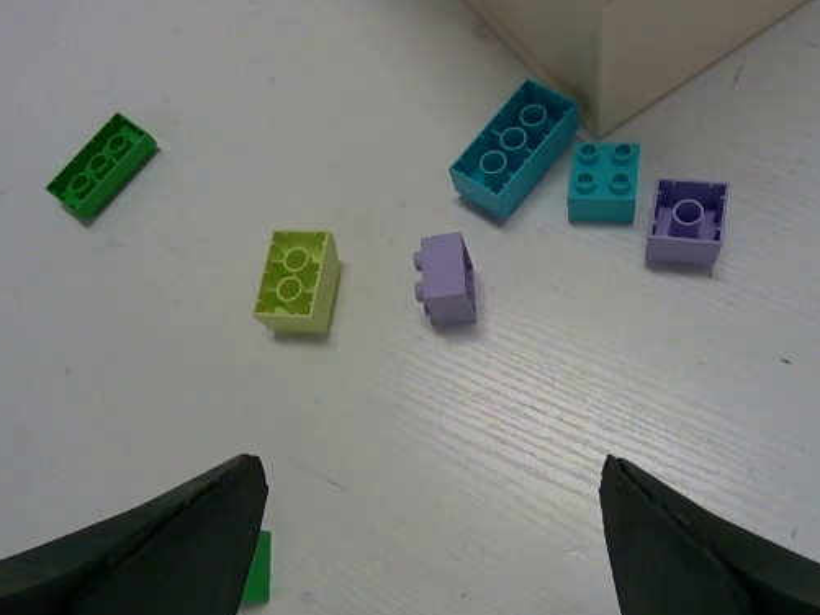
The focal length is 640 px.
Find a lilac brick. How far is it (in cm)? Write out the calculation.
Location: (449, 277)
Edge pixels: (439, 234), (448, 326)
Apparent span = √((448 - 439)² + (326 - 234)²) = 92 px
True span ≈ 4.4 cm
Depth = focal length · true span / apparent span = 640 · 4.4 / 92 = 30.6 cm
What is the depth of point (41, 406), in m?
0.35
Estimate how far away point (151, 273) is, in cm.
35.9
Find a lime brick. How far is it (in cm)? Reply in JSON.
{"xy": [298, 280], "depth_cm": 31.3}
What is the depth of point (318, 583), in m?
0.29
